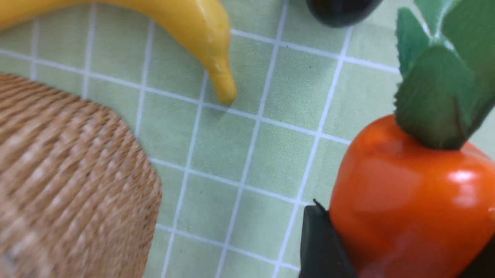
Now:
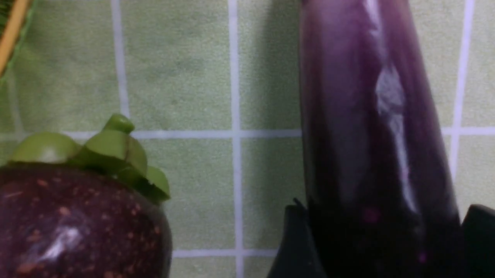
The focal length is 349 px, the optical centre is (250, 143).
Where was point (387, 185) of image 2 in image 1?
out of view
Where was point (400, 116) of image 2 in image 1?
out of view
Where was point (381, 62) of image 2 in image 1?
out of view
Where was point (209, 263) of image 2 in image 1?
out of view
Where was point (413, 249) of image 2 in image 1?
out of view
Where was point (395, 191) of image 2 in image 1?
out of view
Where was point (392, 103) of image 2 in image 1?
out of view
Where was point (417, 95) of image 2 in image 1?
out of view
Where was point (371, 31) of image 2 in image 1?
out of view
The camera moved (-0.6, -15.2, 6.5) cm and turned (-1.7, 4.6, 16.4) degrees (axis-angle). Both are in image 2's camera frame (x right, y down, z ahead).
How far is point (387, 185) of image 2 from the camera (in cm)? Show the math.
Same point in image 1: out of view, so can't triangulate
Depth by eye ~ 8.8 cm
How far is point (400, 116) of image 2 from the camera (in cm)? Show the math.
Same point in image 1: out of view, so can't triangulate
Depth by eye ~ 8.9 cm
